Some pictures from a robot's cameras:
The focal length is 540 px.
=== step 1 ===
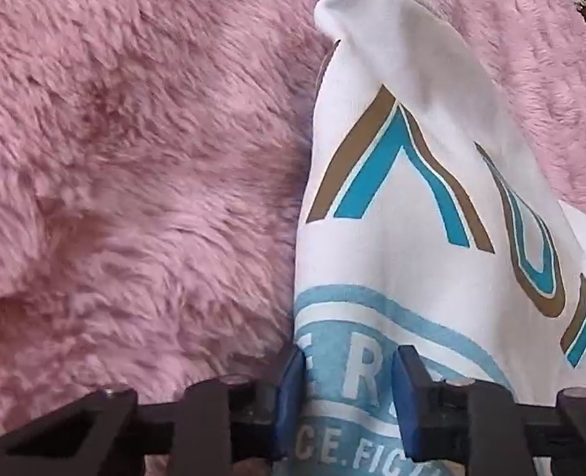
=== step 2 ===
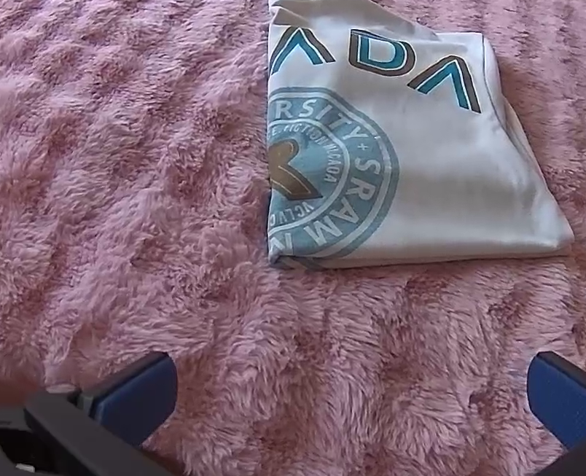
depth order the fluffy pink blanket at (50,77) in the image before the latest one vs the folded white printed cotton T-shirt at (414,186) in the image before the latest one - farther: the folded white printed cotton T-shirt
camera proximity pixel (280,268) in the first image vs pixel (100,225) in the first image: pixel (100,225) in the first image
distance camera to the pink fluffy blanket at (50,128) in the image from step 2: 47.1 cm
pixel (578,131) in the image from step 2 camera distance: 52.6 cm
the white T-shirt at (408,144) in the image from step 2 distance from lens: 46.8 cm
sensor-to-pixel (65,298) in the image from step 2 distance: 38.8 cm
